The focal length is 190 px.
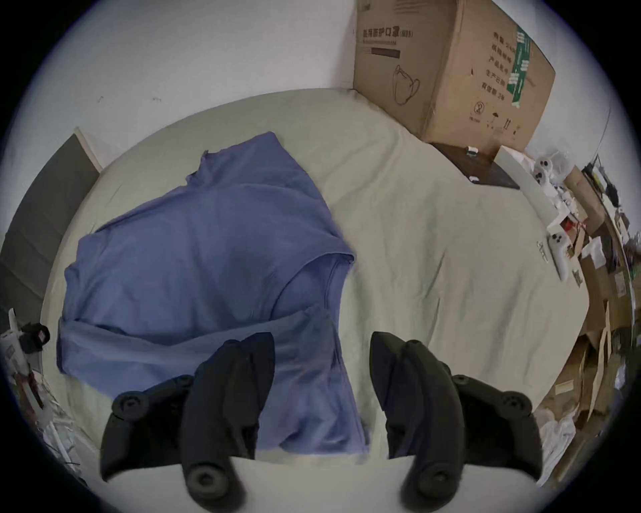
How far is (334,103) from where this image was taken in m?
0.490

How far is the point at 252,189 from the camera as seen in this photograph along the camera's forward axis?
9.72 inches

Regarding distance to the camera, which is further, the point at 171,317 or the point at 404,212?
the point at 404,212

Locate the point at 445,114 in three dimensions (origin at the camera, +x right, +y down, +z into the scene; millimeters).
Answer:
(300, -343, 304)

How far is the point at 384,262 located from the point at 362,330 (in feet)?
0.262

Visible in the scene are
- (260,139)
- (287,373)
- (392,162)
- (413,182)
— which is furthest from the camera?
(260,139)

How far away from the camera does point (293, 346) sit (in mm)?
156

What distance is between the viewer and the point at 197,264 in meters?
0.197

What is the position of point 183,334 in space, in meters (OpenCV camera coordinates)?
(-0.150, 0.085, 0.160)

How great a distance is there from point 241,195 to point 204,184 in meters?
0.095

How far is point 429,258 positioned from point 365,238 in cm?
8.3

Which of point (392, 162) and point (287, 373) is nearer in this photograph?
point (287, 373)

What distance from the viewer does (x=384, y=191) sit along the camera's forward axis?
0.261m

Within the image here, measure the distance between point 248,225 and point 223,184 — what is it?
4.30 inches

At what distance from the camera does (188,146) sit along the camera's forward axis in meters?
0.380

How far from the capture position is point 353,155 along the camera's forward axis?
30.8cm

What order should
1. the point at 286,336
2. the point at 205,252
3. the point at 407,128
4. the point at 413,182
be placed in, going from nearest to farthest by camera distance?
1. the point at 286,336
2. the point at 205,252
3. the point at 413,182
4. the point at 407,128

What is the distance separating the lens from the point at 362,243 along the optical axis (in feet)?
0.707

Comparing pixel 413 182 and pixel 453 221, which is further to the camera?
pixel 413 182

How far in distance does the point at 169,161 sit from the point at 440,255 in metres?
0.615

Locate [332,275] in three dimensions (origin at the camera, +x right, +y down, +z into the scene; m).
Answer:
(0.012, 0.019, 0.192)

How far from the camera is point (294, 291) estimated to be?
183 mm

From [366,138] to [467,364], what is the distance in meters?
0.426
